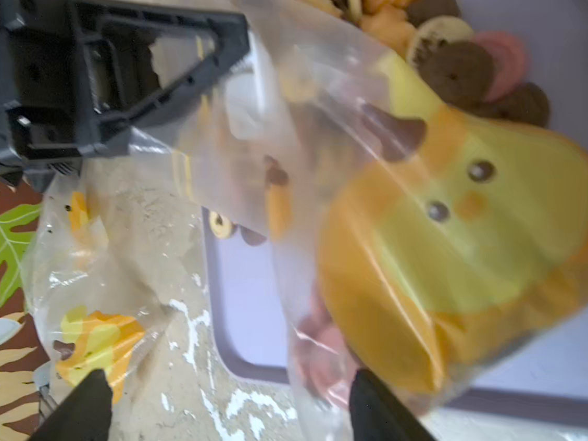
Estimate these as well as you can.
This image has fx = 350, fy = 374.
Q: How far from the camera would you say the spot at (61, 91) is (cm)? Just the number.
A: 13.4
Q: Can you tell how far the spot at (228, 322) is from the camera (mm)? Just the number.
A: 304
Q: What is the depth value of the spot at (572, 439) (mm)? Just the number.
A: 175
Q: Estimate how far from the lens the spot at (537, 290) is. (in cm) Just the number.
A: 13.4
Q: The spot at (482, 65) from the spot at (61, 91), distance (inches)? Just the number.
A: 7.4
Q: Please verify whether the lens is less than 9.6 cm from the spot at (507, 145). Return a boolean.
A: false
